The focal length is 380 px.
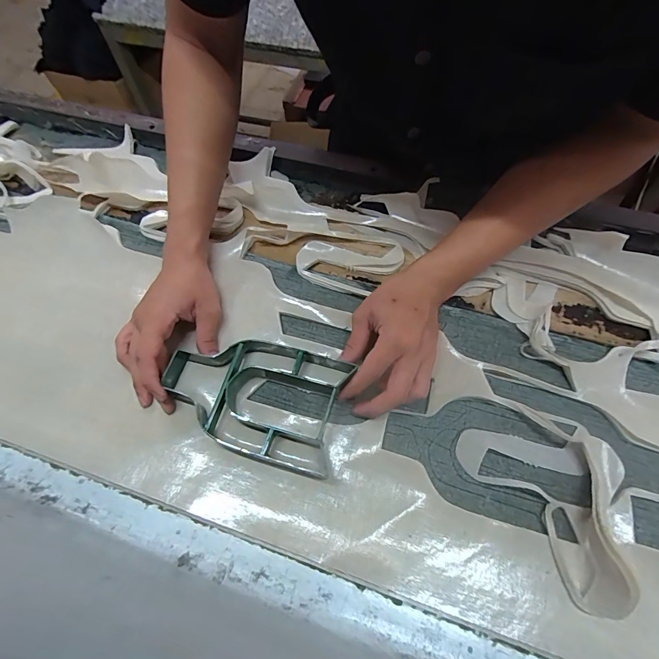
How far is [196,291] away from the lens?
1.269 feet

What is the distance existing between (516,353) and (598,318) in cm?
11.1

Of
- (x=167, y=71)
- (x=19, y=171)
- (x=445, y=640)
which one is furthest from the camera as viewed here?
(x=19, y=171)

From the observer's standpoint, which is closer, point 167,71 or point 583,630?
point 583,630

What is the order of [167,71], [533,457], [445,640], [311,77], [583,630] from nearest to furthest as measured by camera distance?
[445,640]
[583,630]
[533,457]
[167,71]
[311,77]

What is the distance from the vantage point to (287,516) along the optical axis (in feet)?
1.07

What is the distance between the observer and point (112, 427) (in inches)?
14.71

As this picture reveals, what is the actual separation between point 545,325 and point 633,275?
0.13m

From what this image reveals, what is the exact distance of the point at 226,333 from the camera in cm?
41.4

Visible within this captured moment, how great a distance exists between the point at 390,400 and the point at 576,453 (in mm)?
182

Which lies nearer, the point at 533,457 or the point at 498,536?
the point at 498,536

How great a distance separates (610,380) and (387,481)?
9.70 inches

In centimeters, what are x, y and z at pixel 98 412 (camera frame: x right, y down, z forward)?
(-23.5, 8.5, 38.1)

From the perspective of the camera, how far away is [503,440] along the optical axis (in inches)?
14.02

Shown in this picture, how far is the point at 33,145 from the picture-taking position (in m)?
0.57

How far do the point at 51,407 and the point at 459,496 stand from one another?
41.2 centimetres

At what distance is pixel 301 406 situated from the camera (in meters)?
0.38

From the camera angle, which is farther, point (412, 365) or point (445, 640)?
point (412, 365)

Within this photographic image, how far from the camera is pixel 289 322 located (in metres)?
0.42

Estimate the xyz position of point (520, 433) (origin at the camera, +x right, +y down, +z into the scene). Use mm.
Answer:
(183, 100, 361)

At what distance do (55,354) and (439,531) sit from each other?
43.2 centimetres

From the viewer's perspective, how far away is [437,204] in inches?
18.95

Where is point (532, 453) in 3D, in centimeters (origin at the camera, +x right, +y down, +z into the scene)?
(19.0, 11.6, 35.3)
